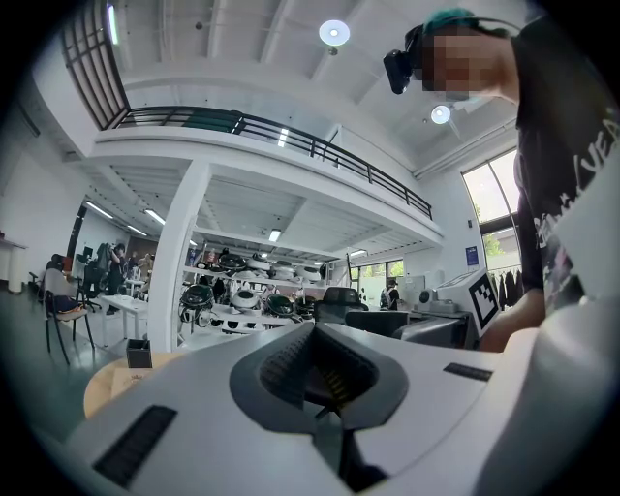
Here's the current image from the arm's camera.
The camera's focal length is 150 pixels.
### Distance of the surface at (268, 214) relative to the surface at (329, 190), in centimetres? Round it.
167 centimetres.

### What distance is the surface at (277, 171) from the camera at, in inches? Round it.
67 inches.

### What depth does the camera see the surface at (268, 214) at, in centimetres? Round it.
312 centimetres.

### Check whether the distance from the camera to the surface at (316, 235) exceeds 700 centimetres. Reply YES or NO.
NO.

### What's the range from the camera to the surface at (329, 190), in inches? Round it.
77 inches.

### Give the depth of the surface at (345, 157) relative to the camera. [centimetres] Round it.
259 centimetres.

